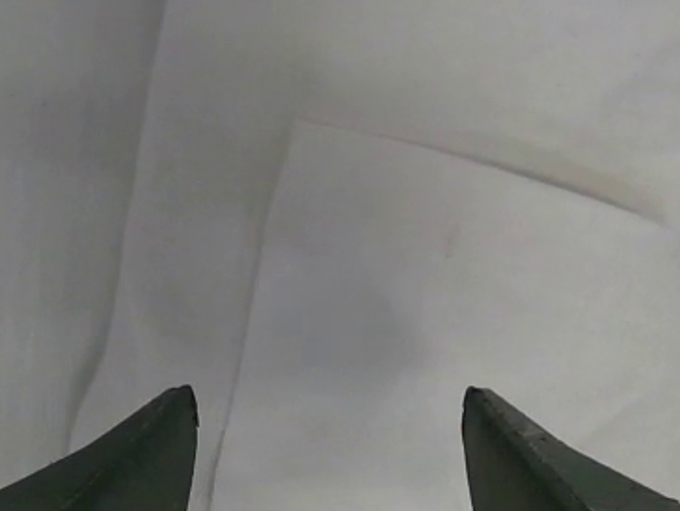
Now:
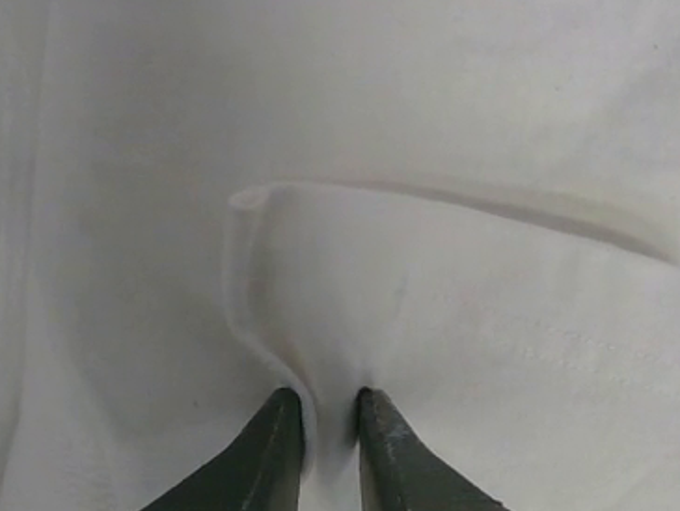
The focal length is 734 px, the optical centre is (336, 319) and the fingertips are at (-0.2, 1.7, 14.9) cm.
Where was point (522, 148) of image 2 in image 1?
[530, 128]
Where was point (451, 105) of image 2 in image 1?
[473, 90]
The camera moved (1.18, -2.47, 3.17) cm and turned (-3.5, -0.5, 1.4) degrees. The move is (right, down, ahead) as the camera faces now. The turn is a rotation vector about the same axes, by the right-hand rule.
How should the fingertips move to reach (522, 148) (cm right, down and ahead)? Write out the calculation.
Match in image 1: (530, 128)
Lens distortion: small
Without the rotation = (530, 128) rotated by (3.5, 0.5, -1.4) degrees = (535, 74)
Shift in y = 74 - 148 = -74 px
Pixels from centre = 74 - 319 = -245 px
Depth = (focal length · move down - pixels from centre · move ahead) / shift = (734 · (-2.47) - (-245) · 3.17) / (-74) = (-1812.98 - (-776.65)) / (-74) = -1036.33 / (-74) = 14.0 cm
Right of the camera = (x - centre x) · depth / focal length = (522 - 336) · 14.0 / 734 = 3.5 cm
Down from the camera = (y - centre y) · depth / focal length = (148 - 319) · 14.0 / 734 = -3.3 cm
From the fingertips = (right, down, depth) - fingertips = (3.5, -3.3, 14.0) - (-0.2, 1.7, 14.9) = (3.7, -5.0, -0.9) cm
Would closing now pinch that exact spot? no
